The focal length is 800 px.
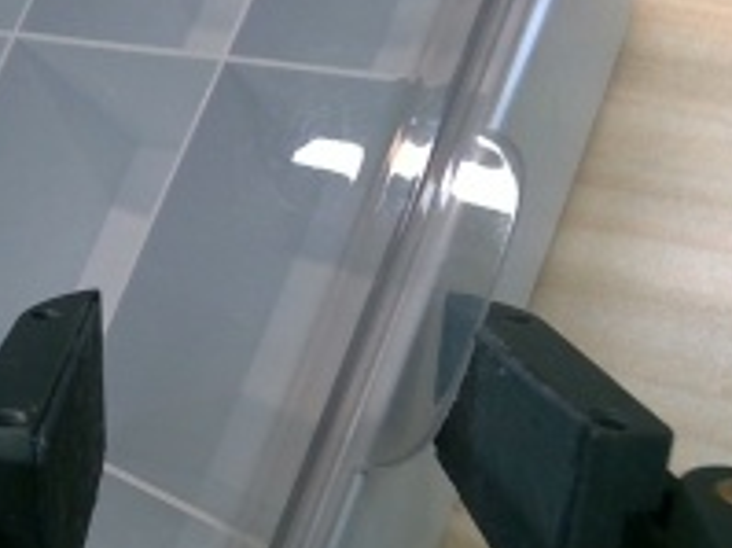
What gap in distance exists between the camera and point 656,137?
0.182m

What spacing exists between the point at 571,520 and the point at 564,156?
0.330 feet

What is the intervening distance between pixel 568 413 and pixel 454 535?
96 millimetres

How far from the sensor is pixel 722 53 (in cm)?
18.4

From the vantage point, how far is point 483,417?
0.092 meters

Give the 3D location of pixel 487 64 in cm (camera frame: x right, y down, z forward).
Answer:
(1.5, -2.6, 10.6)

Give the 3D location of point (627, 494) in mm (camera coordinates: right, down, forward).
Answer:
(23, 20, 76)

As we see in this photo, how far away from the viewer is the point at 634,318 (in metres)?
0.170

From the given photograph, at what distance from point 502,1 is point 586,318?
0.267 ft

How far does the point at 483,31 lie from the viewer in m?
0.104

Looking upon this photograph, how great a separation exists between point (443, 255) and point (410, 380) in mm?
15

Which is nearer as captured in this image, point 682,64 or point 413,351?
point 413,351

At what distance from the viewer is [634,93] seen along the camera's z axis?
7.38 inches

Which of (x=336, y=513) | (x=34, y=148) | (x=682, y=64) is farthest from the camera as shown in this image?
(x=682, y=64)

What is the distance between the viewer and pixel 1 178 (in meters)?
0.157

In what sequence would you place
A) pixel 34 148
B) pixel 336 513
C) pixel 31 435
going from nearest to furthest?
1. pixel 31 435
2. pixel 336 513
3. pixel 34 148

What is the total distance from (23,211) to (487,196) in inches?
3.82

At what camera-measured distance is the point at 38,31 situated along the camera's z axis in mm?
168

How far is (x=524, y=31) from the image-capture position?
0.357 ft

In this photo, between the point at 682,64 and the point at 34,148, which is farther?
the point at 682,64

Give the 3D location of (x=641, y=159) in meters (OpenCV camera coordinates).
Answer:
(0.056, -0.023, 0.181)
